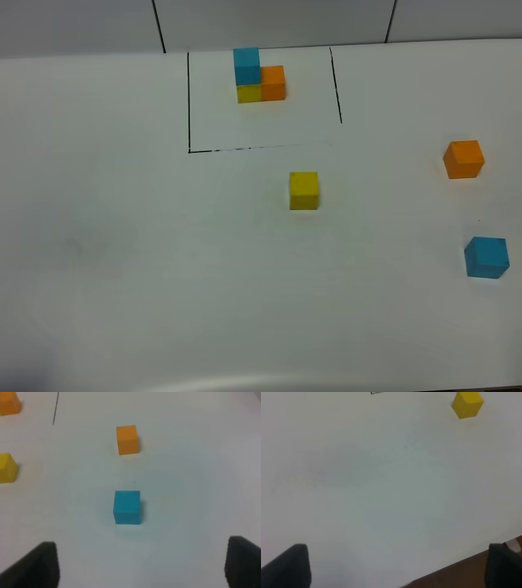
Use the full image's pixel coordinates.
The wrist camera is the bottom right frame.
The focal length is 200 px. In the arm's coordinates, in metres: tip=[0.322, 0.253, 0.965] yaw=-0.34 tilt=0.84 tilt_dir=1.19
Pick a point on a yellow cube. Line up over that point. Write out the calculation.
Yellow cube: at (467, 404)
Spot straight below the gripper: (385, 575)
Gap right in the image ≈ 0.175 m
Gap up in the image ≈ 0.339 m
Image right, in the arm's axes = (cos(yaw), sin(yaw)) = (cos(-0.34), sin(-0.34)) = (0.943, -0.333)
Image up, in the arm's axes = (-sin(yaw), cos(yaw)) = (0.333, 0.943)
Move = gap right * image right + gap up * image up = 0.175 * (0.943, -0.333) + 0.339 * (0.333, 0.943) = (0.278, 0.261) m
Goal = tip + move = (0.322, 0.253) + (0.278, 0.261) = (0.600, 0.514) m
Distance to move = sqrt(0.278^2 + 0.261^2) = 0.381 m
Lined up already (within 0.02 m)? 0.381 >= 0.02, so no
